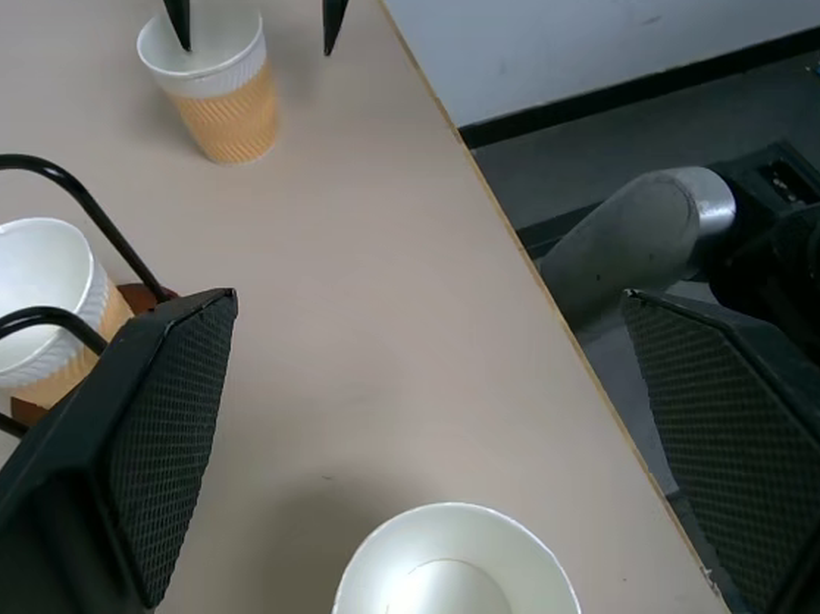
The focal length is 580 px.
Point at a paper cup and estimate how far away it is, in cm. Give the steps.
Position in the image: (221, 84)
Endpoints: (176, 107), (264, 48)
Size in the image = √((264 - 176)² + (107 - 48)²) = 106 px
True size ≈ 6.1 cm
Depth = focal length × true size / size in the image = 580 × 6.1 / 106 = 33.4 cm
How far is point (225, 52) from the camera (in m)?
0.34
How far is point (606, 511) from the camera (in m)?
0.26
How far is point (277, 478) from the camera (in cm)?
27.4
